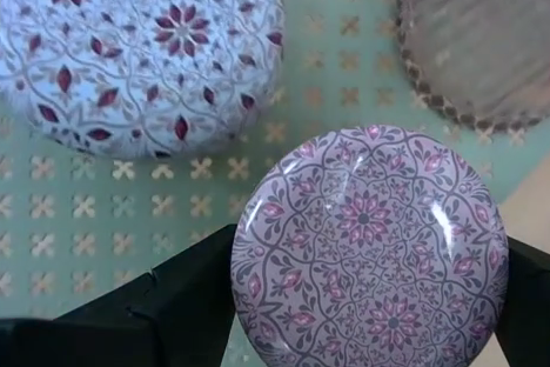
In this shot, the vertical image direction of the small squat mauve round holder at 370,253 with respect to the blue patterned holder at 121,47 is down.
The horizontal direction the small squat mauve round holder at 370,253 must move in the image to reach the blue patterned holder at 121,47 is left.
